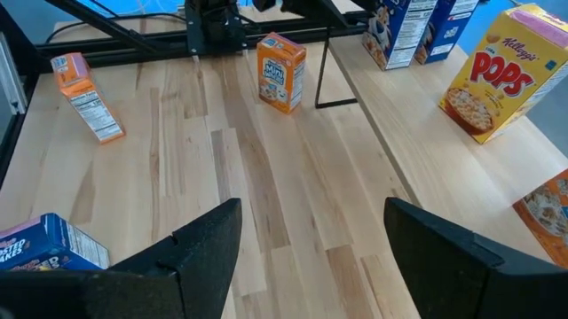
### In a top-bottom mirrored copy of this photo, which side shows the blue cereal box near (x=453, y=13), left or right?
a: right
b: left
a

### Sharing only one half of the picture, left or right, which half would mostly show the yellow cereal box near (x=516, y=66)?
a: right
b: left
a

